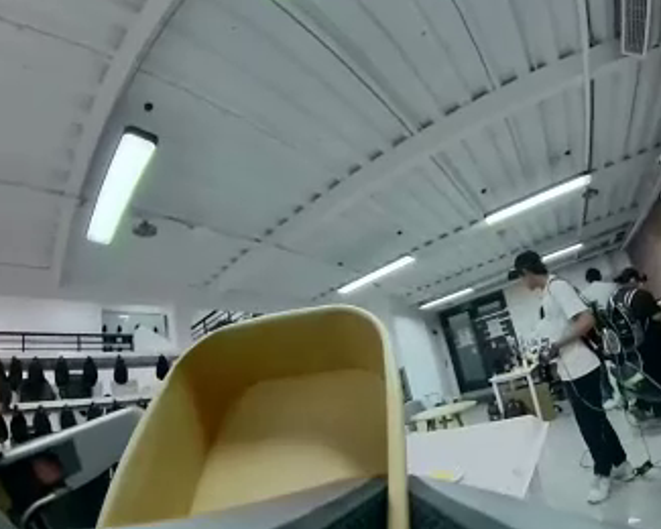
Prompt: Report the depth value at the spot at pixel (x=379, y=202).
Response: Looks like 3.40 m.

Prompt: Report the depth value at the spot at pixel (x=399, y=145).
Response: Looks like 2.56 m.

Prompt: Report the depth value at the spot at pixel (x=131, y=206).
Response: Looks like 2.65 m.

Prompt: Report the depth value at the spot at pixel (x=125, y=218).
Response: Looks like 2.77 m.

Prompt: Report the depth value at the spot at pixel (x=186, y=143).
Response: Looks like 2.22 m.

